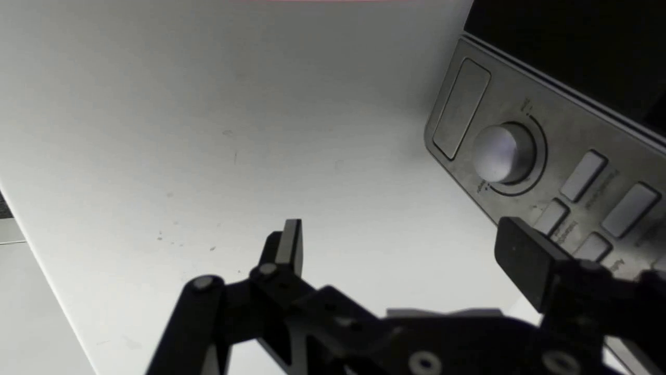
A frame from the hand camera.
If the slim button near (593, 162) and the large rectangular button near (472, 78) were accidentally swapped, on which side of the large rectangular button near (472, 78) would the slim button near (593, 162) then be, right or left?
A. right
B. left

B. left

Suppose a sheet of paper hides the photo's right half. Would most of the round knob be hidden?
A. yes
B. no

A. yes

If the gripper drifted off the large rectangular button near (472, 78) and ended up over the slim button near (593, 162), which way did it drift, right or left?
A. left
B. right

B. right

